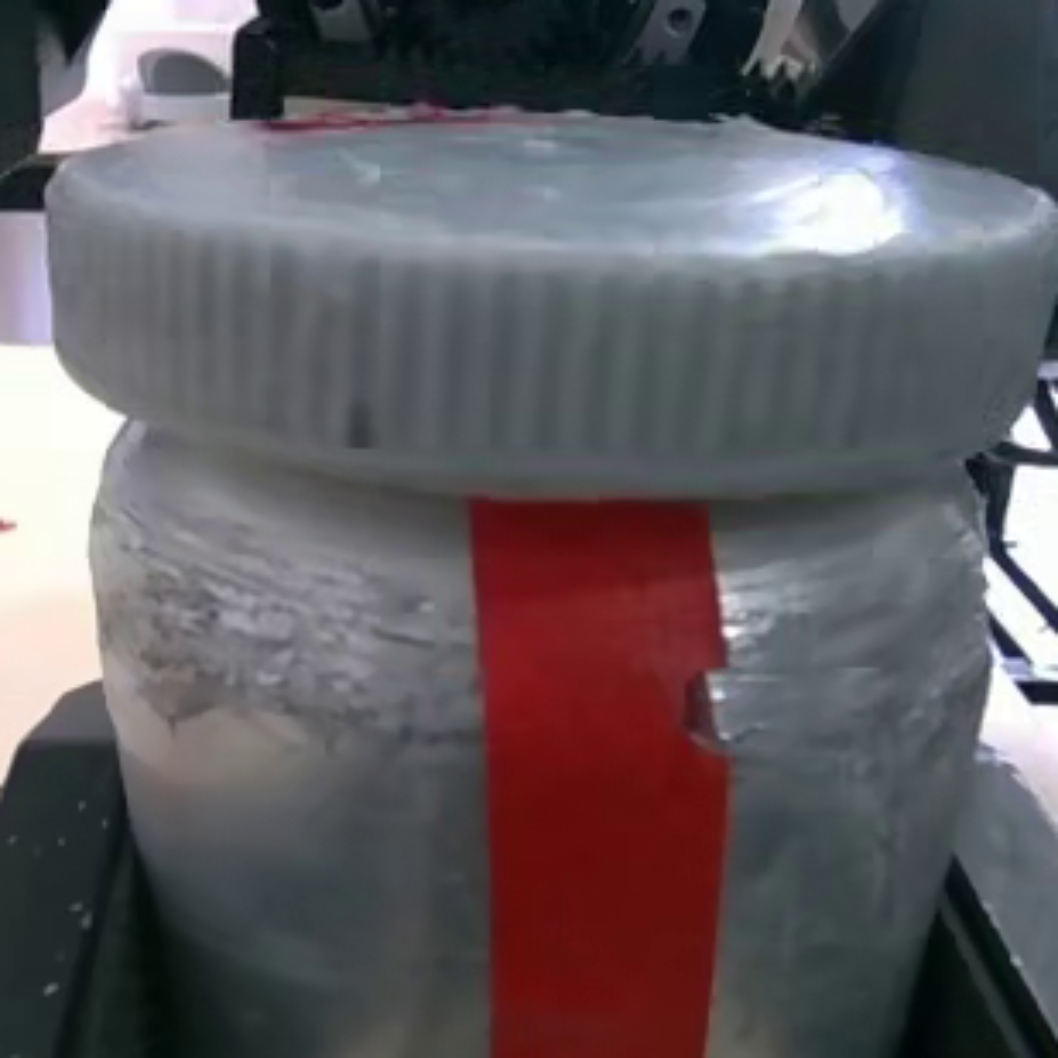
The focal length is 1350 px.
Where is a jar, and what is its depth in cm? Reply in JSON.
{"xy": [552, 922], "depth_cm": 5.8}
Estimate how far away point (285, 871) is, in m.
0.061
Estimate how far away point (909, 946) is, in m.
0.065
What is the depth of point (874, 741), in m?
0.059
